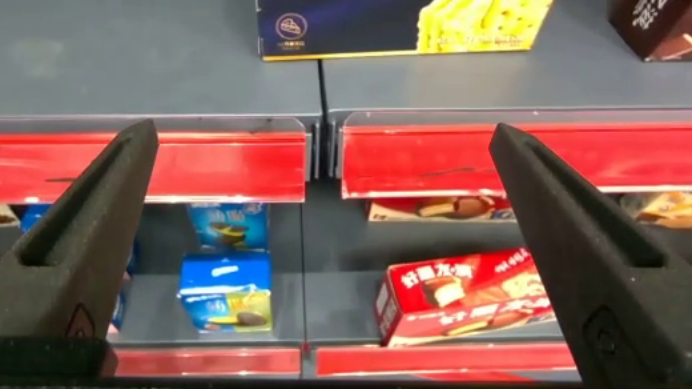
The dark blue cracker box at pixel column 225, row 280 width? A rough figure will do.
roughly 9 cm

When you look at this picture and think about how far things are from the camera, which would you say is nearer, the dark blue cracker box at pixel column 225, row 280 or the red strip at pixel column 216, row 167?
the red strip

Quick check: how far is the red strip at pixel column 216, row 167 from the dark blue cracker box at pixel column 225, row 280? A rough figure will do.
roughly 26 cm

